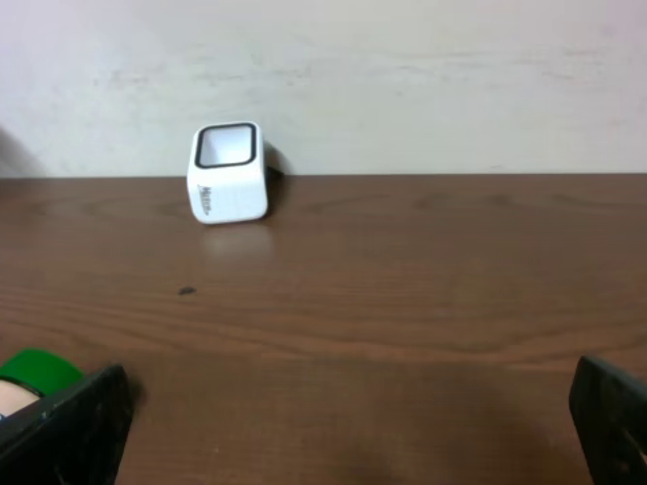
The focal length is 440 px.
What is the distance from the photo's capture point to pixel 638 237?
1.381ft

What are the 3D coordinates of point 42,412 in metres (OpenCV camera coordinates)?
(-0.046, 0.028, 0.074)

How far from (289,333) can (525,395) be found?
178 mm

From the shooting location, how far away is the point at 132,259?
47.6 cm

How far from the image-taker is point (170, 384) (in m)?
0.320

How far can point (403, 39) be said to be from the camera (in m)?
0.514

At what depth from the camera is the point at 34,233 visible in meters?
0.548

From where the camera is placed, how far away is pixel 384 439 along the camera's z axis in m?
0.265

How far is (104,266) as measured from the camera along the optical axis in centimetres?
46.8

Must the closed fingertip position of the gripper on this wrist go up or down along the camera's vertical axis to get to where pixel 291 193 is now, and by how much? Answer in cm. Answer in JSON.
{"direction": "up", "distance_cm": 10.0}

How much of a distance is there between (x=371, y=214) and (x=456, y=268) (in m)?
0.138

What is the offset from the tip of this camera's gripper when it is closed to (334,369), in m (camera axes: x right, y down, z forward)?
(0.004, 0.058, 0.222)

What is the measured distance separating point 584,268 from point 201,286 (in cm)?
35.6

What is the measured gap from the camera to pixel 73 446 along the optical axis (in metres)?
0.076

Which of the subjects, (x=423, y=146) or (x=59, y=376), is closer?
(x=59, y=376)

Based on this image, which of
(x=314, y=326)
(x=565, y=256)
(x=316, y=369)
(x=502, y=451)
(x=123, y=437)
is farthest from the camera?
(x=565, y=256)

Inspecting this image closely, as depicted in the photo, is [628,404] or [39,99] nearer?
[628,404]

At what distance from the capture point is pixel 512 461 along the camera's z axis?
244mm

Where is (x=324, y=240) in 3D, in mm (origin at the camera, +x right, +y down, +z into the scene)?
(1, -2, 474)

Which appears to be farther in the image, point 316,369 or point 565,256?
point 565,256

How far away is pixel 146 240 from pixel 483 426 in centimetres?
40.4

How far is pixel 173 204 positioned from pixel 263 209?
0.485 feet

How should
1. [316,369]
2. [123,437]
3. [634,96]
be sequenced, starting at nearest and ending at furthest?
[123,437]
[316,369]
[634,96]

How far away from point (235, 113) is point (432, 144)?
0.883 feet

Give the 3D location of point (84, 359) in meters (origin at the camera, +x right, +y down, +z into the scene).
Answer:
(-0.187, 0.091, 0.351)

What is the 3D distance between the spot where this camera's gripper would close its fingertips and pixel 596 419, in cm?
5.1

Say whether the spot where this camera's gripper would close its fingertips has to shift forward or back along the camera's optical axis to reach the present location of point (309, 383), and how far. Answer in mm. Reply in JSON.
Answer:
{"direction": "forward", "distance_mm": 213}
